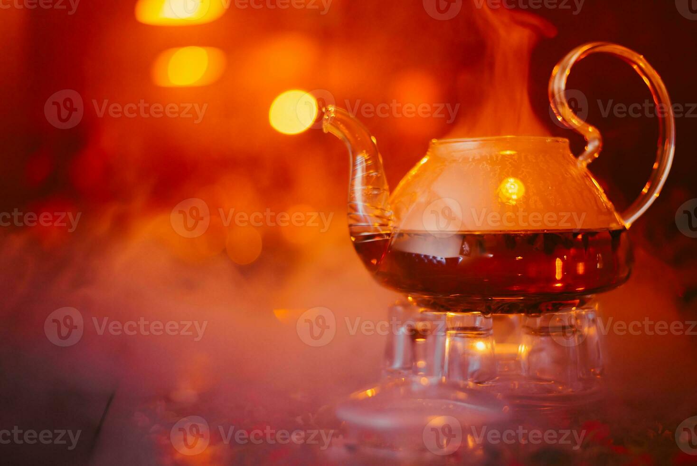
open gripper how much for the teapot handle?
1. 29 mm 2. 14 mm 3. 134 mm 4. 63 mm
4
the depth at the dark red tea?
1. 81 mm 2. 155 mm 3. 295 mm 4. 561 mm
4
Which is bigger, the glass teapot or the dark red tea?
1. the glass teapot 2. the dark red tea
1
